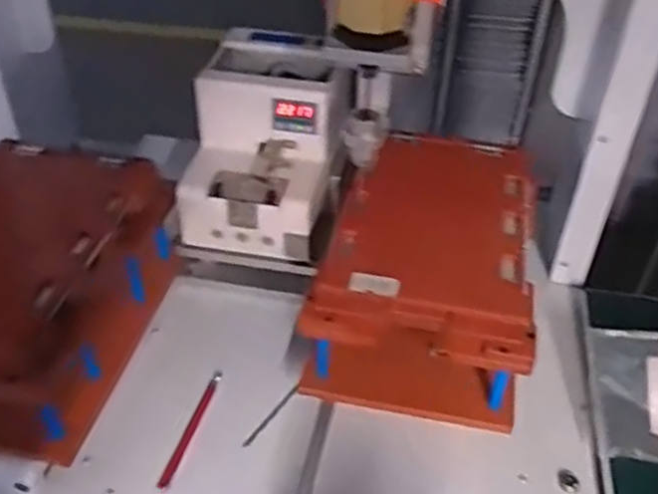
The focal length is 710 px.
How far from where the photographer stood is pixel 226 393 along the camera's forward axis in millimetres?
687

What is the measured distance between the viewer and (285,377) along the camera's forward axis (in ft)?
2.307

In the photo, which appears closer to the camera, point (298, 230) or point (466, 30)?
point (298, 230)

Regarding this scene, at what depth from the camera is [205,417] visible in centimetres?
66.7

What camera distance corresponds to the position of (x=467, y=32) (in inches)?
54.20

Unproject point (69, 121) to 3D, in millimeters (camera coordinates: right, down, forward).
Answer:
(-363, -176, 996)

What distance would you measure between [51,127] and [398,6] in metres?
0.630

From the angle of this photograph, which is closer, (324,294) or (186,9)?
(324,294)

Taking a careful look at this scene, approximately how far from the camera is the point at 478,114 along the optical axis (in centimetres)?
148.3

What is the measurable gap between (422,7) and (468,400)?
33.6cm

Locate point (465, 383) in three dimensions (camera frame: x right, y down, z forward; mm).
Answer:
(121, 122, 630)

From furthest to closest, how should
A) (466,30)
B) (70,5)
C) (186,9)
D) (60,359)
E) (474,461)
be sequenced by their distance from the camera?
(466,30) → (186,9) → (70,5) → (474,461) → (60,359)

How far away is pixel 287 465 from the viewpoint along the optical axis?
2.095ft

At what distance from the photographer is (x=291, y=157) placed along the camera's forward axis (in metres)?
0.686

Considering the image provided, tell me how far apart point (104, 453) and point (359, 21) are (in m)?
0.430

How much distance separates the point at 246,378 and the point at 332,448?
0.443 ft

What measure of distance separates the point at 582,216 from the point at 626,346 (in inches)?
5.86

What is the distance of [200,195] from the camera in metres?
0.662

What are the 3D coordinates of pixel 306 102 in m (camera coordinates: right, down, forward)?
(-0.021, -0.135, 0.664)

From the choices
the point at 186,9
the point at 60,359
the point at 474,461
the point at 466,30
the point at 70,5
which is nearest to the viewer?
the point at 60,359

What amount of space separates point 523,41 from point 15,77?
947mm

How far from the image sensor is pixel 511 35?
4.520 feet

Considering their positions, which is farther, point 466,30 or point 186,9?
point 466,30
